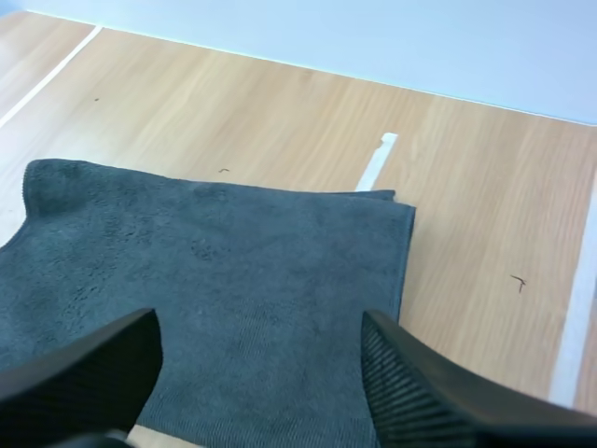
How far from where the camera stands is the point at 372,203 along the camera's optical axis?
0.27 metres

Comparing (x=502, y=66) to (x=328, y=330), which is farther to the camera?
(x=502, y=66)

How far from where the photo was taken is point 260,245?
280 mm

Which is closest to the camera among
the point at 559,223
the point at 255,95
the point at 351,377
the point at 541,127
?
the point at 351,377

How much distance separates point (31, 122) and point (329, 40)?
363 mm

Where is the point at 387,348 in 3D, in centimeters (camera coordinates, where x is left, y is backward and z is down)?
(-2.1, -9.1, 3.1)

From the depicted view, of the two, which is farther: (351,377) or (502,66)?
(502,66)

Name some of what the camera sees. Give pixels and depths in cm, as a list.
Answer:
- towel (205, 280): 27.6 cm

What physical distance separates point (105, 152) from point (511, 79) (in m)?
0.40

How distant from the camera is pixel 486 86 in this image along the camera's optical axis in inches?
12.29

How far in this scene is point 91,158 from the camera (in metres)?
0.38

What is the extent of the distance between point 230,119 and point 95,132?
0.16 meters

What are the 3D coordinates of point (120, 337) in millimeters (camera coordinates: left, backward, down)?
(46, -91, 28)

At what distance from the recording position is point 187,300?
0.890 feet

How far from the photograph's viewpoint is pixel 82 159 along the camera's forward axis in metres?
0.38

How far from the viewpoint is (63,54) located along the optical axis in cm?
48.5

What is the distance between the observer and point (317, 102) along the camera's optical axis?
35.7 cm

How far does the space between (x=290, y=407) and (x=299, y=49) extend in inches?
13.33
